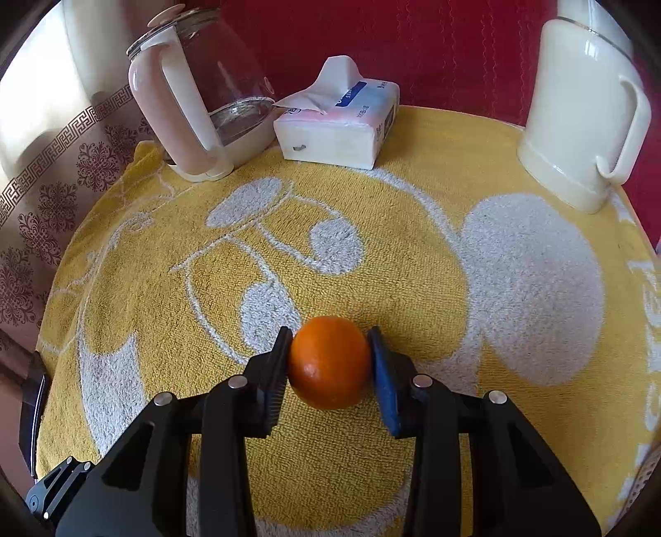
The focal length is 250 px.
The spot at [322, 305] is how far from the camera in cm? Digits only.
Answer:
14.1
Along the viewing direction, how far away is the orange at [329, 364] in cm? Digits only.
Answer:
9.0
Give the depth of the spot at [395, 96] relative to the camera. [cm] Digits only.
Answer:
21.9
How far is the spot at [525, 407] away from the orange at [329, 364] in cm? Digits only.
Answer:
11.1
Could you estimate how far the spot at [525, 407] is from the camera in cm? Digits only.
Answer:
8.9
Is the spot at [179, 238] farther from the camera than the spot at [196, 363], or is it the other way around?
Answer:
spot at [179, 238]
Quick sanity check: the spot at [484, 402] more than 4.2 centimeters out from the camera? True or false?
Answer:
True.
